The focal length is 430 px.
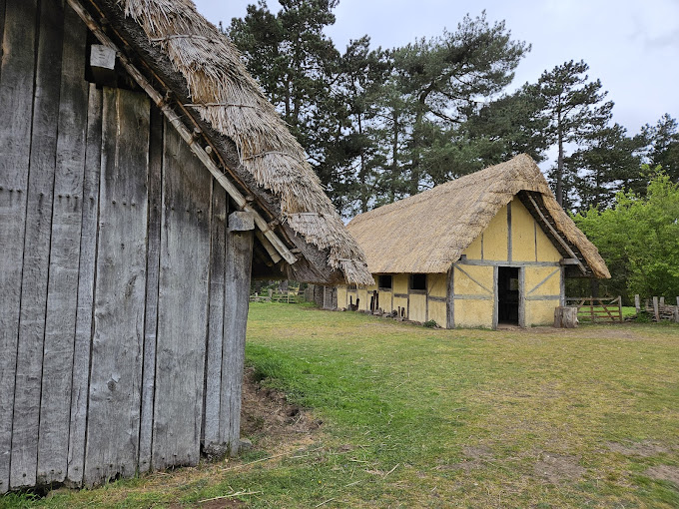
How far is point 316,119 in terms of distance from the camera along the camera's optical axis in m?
27.1

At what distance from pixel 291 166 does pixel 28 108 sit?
1.83 metres

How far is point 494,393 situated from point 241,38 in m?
23.8

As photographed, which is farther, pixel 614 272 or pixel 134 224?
pixel 614 272

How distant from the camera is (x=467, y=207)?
1319 cm

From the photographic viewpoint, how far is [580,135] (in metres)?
30.3

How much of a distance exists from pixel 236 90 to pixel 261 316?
534 inches

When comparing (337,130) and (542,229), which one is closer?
(542,229)

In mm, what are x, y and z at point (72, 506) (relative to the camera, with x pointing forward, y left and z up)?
(2723, 1711, -1615)

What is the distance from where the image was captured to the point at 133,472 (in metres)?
3.09

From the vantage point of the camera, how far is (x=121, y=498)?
2.83 metres

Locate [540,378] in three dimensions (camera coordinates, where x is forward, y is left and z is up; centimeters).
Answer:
(689, -326, -201)

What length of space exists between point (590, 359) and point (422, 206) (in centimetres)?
1019

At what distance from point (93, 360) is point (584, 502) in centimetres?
366

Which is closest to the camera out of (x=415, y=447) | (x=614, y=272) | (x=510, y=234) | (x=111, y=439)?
(x=111, y=439)

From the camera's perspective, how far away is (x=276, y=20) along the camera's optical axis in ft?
82.2

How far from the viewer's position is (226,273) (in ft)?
11.4

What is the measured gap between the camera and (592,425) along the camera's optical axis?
184 inches

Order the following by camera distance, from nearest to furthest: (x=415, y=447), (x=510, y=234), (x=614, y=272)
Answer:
(x=415, y=447)
(x=510, y=234)
(x=614, y=272)

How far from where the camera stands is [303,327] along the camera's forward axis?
13.0m

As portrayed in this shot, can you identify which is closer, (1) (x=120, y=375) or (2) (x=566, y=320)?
(1) (x=120, y=375)

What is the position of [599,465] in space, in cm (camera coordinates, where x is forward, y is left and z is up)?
(368, -225, -183)

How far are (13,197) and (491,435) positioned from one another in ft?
15.1
